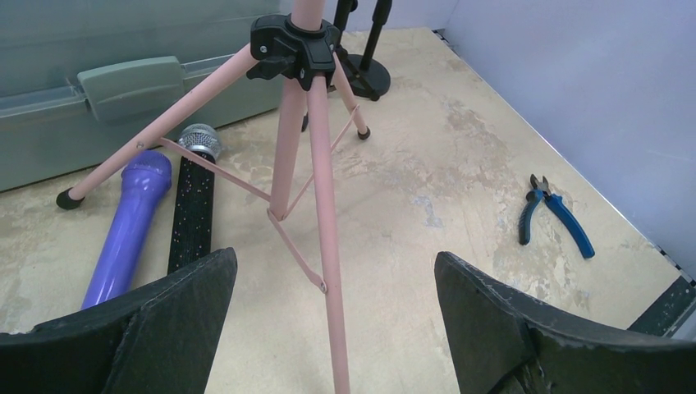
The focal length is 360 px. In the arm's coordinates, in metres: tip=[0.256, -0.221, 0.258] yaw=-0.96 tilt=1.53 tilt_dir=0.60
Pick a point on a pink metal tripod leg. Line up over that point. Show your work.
Pink metal tripod leg: pixel (318, 100)
Going straight down, the gripper lands at: (282, 384)
Offset right in the image: about -0.013 m (measured in the arm's xy plane; from this camera angle, the point appears right of the landing spot)
Offset up in the image: about 0.120 m
Image right, in the arm's axes = (cos(yaw), sin(yaw)) = (cos(-0.96), sin(-0.96)) = (0.574, -0.819)
Image up, in the arm's axes = (-sin(yaw), cos(yaw)) = (0.819, 0.574)
Move = offset right * image right + offset up * image up = -0.013 * (0.574, -0.819) + 0.120 * (0.819, 0.574) = (0.091, 0.080) m
Target = tip + move = (0.256, -0.221) + (0.091, 0.080) = (0.347, -0.141) m
Distance to move = sqrt(0.091^2 + 0.080^2) = 0.121 m
Already lined up (within 0.02 m)? 0.121 >= 0.02, so no
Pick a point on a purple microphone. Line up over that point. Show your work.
Purple microphone: pixel (146, 176)
Going straight down, the gripper lands at: (282, 384)
Offset right in the image: about -0.173 m
Offset up in the image: about 0.182 m
Image right, in the arm's axes = (cos(yaw), sin(yaw)) = (cos(-0.96), sin(-0.96)) = (0.574, -0.819)
Image up, in the arm's axes = (-sin(yaw), cos(yaw)) = (0.819, 0.574)
Move = offset right * image right + offset up * image up = -0.173 * (0.574, -0.819) + 0.182 * (0.819, 0.574) = (0.050, 0.246) m
Target = tip + move = (0.256, -0.221) + (0.050, 0.246) = (0.306, 0.025) m
Distance to move = sqrt(0.050^2 + 0.246^2) = 0.251 m
Already lined up (within 0.02 m)? 0.251 >= 0.02, so no
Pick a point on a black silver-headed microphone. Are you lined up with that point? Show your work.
Black silver-headed microphone: pixel (192, 229)
Going straight down, the gripper lands at: (282, 384)
Offset right in the image: about -0.112 m
Offset up in the image: about 0.131 m
Image right, in the arm's axes = (cos(yaw), sin(yaw)) = (cos(-0.96), sin(-0.96)) = (0.574, -0.819)
Image up, in the arm's axes = (-sin(yaw), cos(yaw)) = (0.819, 0.574)
Move = offset right * image right + offset up * image up = -0.112 * (0.574, -0.819) + 0.131 * (0.819, 0.574) = (0.043, 0.167) m
Target = tip + move = (0.256, -0.221) + (0.043, 0.167) = (0.299, -0.054) m
Distance to move = sqrt(0.043^2 + 0.167^2) = 0.172 m
Lined up (within 0.02 m)? 0.172 >= 0.02, so no
